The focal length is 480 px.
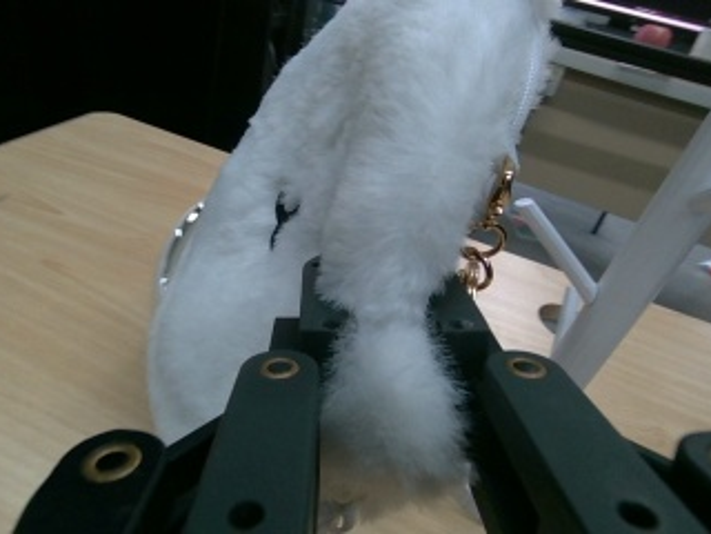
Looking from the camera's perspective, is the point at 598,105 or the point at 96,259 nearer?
the point at 96,259

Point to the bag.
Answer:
(365,167)

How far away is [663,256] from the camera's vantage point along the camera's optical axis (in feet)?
0.592

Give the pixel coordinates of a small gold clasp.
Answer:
(489,228)

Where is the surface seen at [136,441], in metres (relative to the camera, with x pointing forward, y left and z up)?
(0.058, 0.027, -0.022)

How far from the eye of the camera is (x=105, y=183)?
0.438m

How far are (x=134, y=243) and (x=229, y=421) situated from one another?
0.359 meters

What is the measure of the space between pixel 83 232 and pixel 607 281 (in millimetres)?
367

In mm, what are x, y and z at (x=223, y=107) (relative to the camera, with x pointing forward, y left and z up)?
(1396, 387, 466)

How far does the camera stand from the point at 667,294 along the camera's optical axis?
1.841 metres

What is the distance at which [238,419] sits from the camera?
0.061m

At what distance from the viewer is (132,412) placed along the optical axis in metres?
0.264

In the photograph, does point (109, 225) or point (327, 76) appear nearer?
point (327, 76)

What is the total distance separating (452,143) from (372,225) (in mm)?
22

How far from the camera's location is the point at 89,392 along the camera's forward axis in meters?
0.268

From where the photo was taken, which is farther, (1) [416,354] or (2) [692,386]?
(2) [692,386]

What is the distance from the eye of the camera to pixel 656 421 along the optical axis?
35.1 centimetres

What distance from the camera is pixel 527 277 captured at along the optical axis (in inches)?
18.41

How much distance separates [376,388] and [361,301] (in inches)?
0.65
